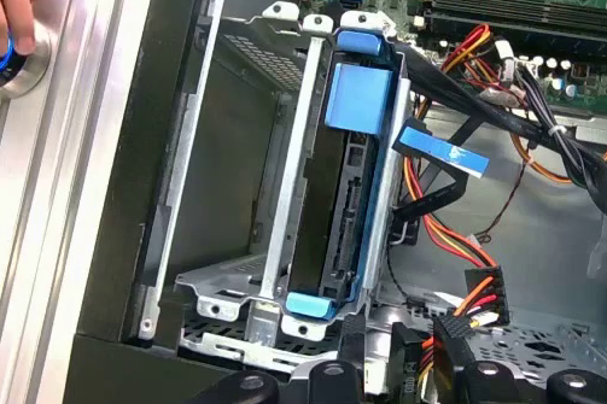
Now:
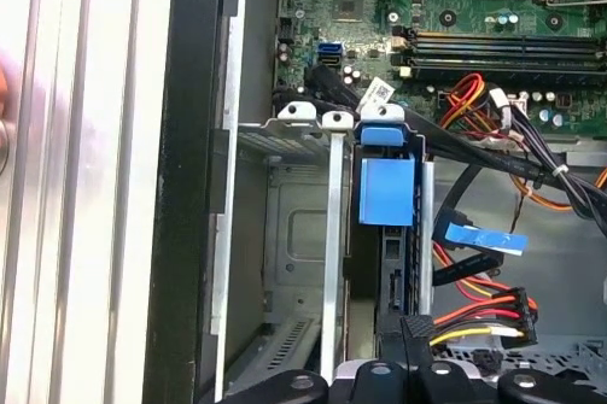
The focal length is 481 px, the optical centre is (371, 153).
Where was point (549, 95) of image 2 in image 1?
[565, 63]
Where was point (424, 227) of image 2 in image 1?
[389, 138]
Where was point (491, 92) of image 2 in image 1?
[497, 43]
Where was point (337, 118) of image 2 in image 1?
[317, 21]
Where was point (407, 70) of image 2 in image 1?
[421, 20]
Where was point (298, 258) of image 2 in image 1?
hidden
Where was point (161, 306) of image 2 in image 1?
[123, 169]
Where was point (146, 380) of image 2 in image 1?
[99, 235]
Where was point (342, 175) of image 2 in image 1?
[315, 79]
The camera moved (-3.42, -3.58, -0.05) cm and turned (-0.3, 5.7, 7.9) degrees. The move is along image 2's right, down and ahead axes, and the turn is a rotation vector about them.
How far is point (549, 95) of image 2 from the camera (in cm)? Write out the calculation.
Match in image 1: (565, 63)
Lens distortion: small
Corrected for the turn = (565, 63) rotated by (0.3, -5.7, -7.9) degrees = (498, 42)
Disparity in y = 42 - 95 = -53 px
Pixels from centre = 42 - 153 = -111 px
Depth = (focal length * move down - pixels from centre * move ahead) / disparity = (481 * (-3.58) - (-111) * (-0.05)) / (-53) = (-1721.98 - 5.55) / (-53) = -1727.53 / (-53) = 32.6 cm
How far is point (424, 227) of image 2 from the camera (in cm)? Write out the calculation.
Match in image 1: (389, 138)
Lens distortion: small
Corrected for the turn = (389, 138) rotated by (0.3, -5.7, -7.9) degrees = (339, 136)
Disparity in y = 136 - 227 = -91 px
Pixels from centre = 136 - 153 = -17 px
Depth = (focal length * move down - pixels from centre * move ahead) / disparity = (481 * (-3.58) - (-17) * (-0.05)) / (-91) = (-1721.98 - 0.85) / (-91) = -1722.83 / (-91) = 18.9 cm
